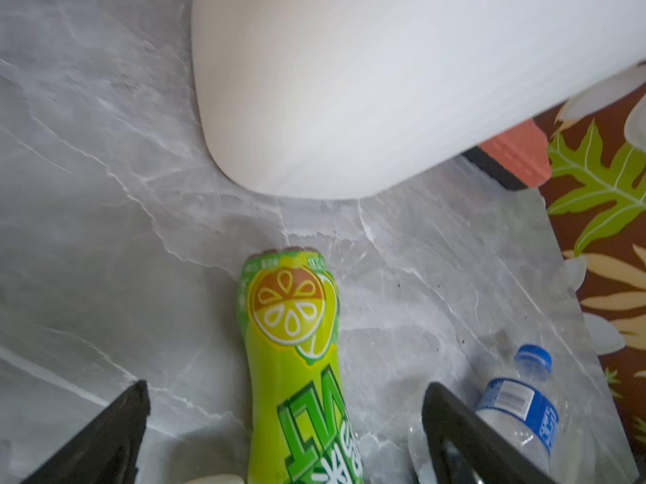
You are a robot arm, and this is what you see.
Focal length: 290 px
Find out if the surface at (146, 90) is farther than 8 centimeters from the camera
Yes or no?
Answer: yes
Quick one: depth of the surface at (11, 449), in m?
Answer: 0.123 meters
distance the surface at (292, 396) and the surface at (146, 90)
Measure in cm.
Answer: 22.8 centimeters
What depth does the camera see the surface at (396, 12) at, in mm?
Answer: 104 millimeters
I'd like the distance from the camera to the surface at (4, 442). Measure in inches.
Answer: 4.8 inches
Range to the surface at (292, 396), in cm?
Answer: 15.6 centimeters
